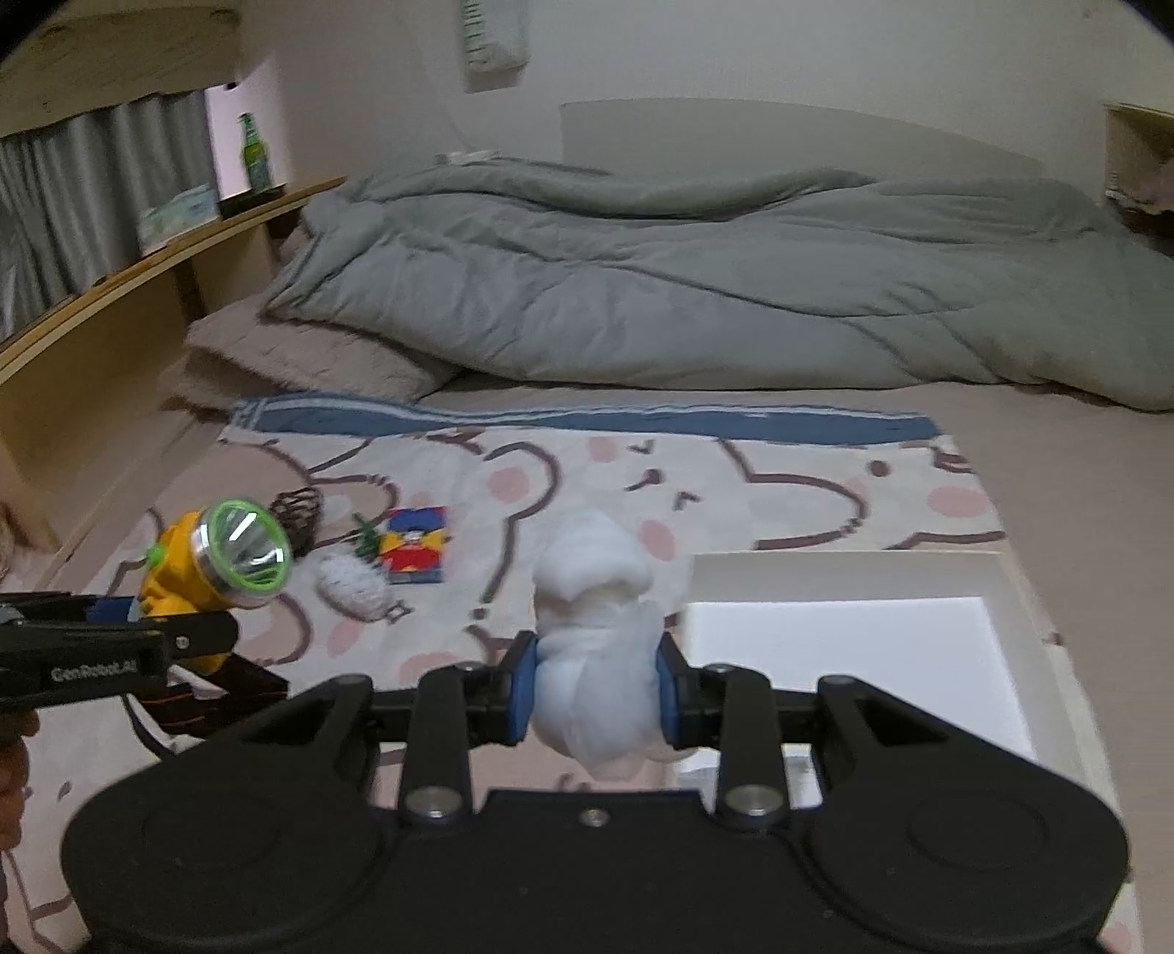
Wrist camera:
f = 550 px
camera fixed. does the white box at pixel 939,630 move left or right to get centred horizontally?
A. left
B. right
A

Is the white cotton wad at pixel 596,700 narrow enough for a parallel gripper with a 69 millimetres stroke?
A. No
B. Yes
B

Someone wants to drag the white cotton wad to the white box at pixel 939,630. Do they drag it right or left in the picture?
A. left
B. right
B

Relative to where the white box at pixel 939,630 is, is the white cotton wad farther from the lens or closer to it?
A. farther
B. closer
B

